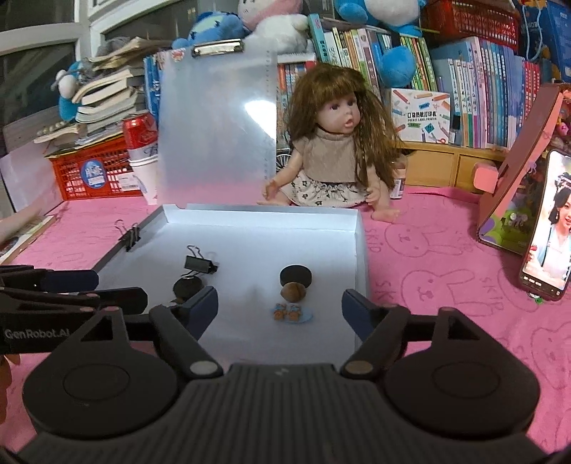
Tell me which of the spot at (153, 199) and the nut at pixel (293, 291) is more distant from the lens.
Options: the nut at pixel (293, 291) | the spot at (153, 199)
the spot at (153, 199)
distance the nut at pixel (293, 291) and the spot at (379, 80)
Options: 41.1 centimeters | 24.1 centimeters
41.1 centimeters
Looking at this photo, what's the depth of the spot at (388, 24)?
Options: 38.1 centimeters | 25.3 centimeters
38.1 centimeters
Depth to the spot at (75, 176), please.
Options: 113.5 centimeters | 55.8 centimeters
55.8 centimeters
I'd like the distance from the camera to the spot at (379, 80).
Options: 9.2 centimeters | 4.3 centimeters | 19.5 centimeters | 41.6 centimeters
41.6 centimeters
